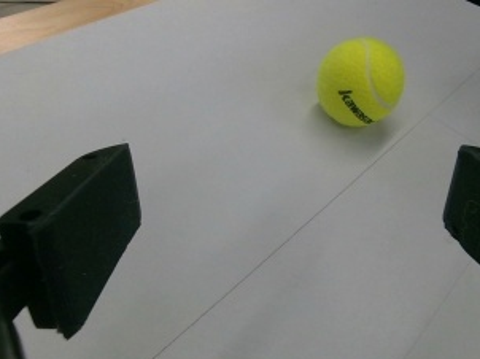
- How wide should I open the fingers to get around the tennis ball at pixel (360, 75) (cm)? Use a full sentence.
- For the tennis ball at pixel (360, 75), the width is 6cm.
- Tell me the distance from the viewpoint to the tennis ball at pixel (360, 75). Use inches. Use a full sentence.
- The range from the camera to the tennis ball at pixel (360, 75) is 9in.
